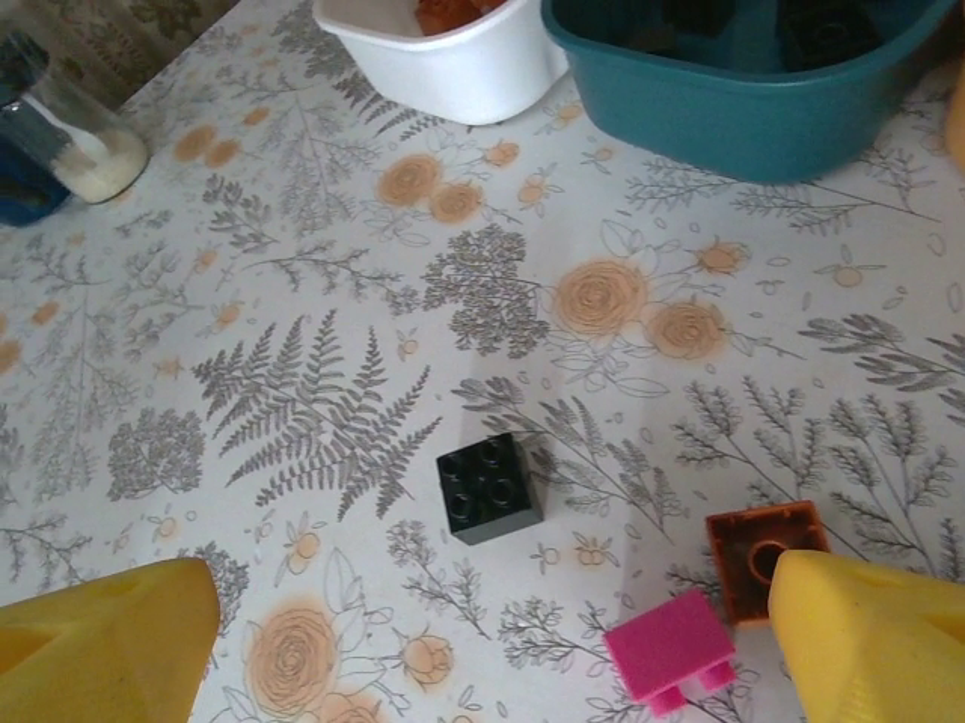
Question: Locate an orange-brown brick and estimate the distance from the camera (centimetres).
Answer: x=762, y=546, 18 centimeters

Question: Where in the image do you see a black brick, and how far from the camera (in centimetres)?
Answer: x=489, y=485, 21 centimeters

Question: Find a pink brick. Give the pixel, then the depth in centimetres.
Answer: x=673, y=646, 16 centimeters

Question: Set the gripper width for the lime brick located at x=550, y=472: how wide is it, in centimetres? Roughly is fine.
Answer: no lime brick visible

